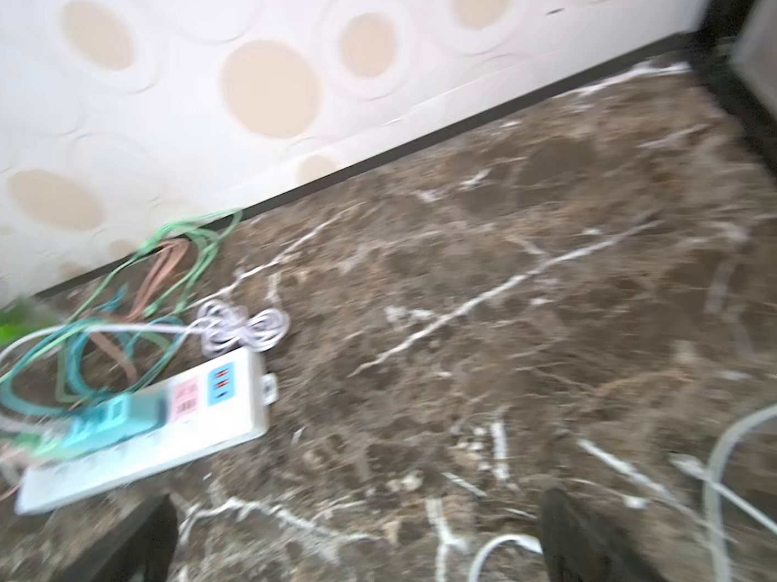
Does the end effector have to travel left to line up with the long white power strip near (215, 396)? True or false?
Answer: True
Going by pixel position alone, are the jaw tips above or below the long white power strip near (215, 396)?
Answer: Below
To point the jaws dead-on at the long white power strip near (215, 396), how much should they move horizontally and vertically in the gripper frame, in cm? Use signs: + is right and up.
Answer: [-13.5, -14.5]
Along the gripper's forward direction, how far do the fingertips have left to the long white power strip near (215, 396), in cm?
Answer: 21.4
